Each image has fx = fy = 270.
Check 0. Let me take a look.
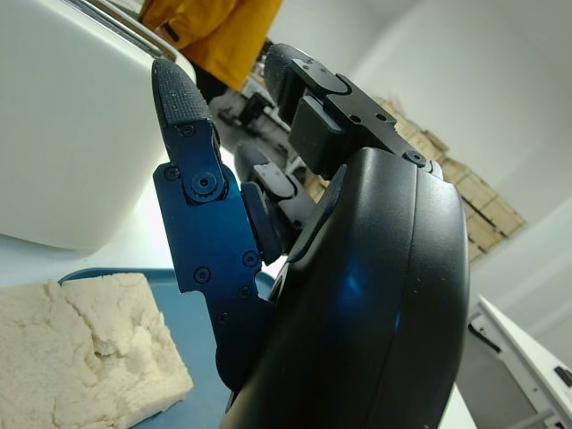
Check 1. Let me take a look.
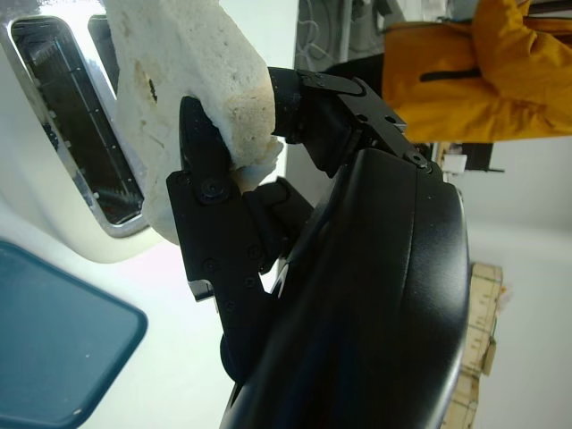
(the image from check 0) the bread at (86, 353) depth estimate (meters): 0.15
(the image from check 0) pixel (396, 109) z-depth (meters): 3.52
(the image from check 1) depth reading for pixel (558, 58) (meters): 0.58
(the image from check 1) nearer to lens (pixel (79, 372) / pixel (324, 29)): pixel (79, 372)
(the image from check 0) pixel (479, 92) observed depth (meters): 3.23
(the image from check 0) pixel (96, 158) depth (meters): 0.17
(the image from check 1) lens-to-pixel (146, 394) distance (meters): 0.42
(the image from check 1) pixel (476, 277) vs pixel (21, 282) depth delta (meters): 2.70
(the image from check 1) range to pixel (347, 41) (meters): 2.05
